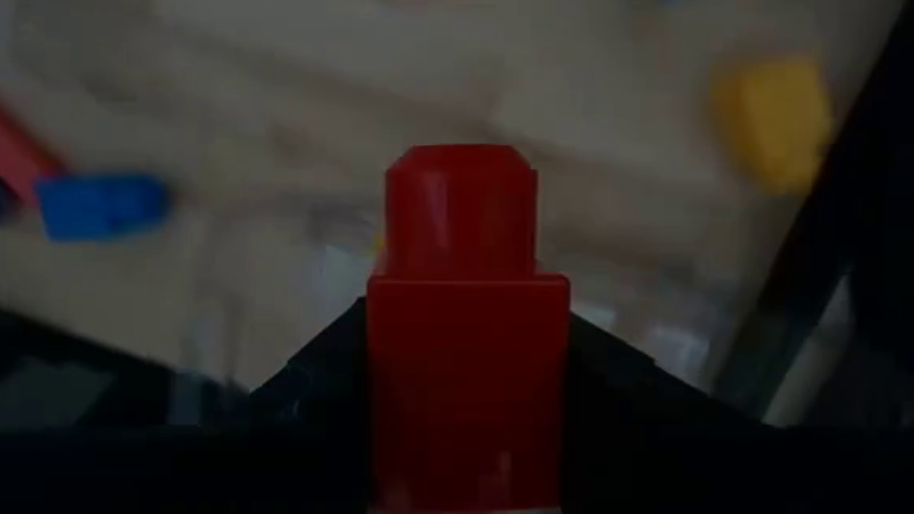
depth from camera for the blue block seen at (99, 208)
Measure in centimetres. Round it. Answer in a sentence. Along the camera's viewing axis, the blue block seen at (99, 208) is 27 centimetres out.
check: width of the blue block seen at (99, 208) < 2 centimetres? no
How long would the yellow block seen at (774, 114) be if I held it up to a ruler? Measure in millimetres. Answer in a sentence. In real life, the yellow block seen at (774, 114) is about 61 millimetres long.
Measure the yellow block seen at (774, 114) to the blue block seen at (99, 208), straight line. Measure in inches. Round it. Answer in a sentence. A straight line from the yellow block seen at (774, 114) to the blue block seen at (99, 208) would be 13 inches long.
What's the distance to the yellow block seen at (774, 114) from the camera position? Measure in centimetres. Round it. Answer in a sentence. The yellow block seen at (774, 114) is at a depth of 23 centimetres.
